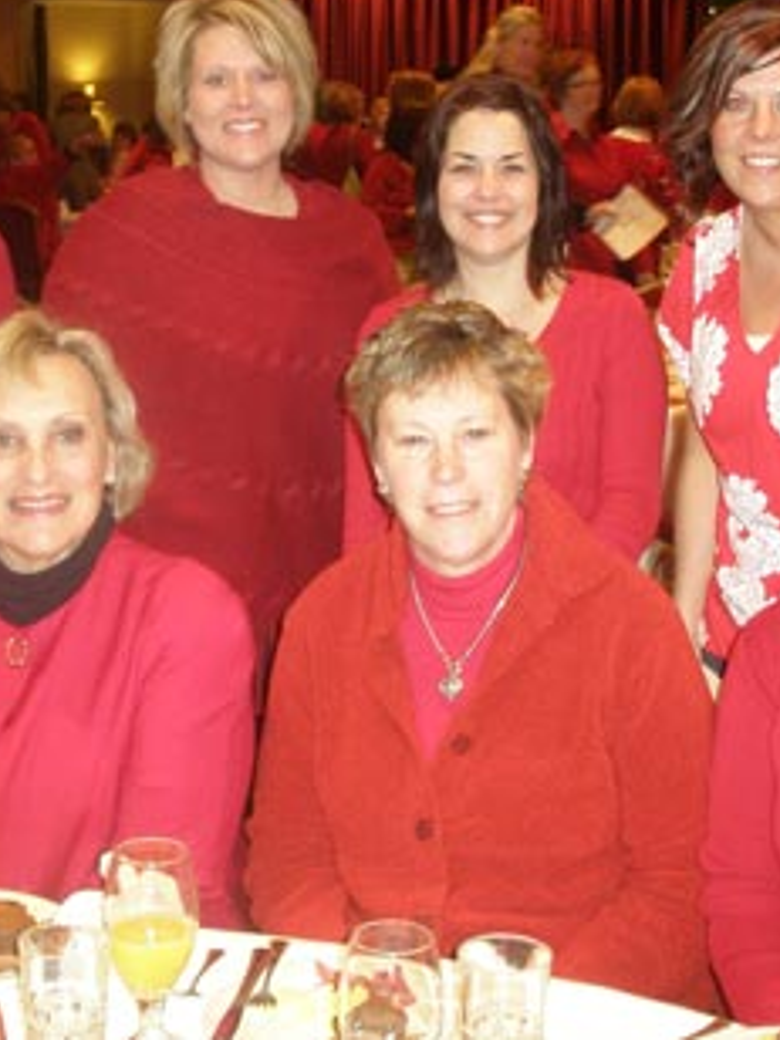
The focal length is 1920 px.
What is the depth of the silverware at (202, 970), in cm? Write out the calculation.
Endpoints: (221, 947), (185, 996)
Actual size ≈ 5.7 cm
Size in pixels = sqrt((221 - 185)^2 + (996 - 947)^2) = 61 px
Depth = focal length * actual size / size in pixels = 1920 * 5.7 / 61 = 179.4 cm
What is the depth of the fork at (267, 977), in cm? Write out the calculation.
Endpoints: (276, 941), (260, 1006)
Actual size ≈ 6.3 cm
Size in pixels = sqrt((276 - 260)^2 + (1006 - 941)^2) = 67 px
Depth = focal length * actual size / size in pixels = 1920 * 6.3 / 67 = 180.5 cm
